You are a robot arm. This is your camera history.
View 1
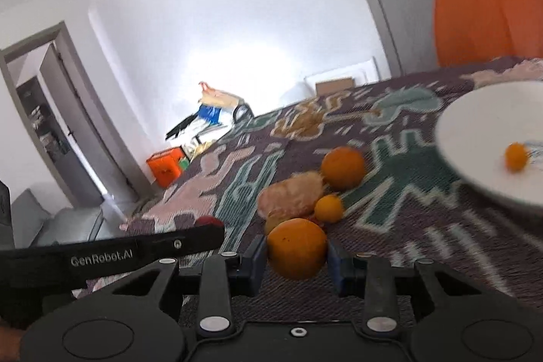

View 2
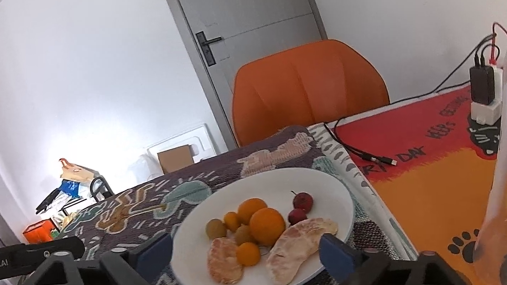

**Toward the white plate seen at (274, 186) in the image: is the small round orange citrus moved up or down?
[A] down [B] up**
B

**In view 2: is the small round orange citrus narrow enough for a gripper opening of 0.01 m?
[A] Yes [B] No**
B

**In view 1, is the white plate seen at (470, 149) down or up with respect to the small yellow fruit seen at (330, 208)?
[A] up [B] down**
A

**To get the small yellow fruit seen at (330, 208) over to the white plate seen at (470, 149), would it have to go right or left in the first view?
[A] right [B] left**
A

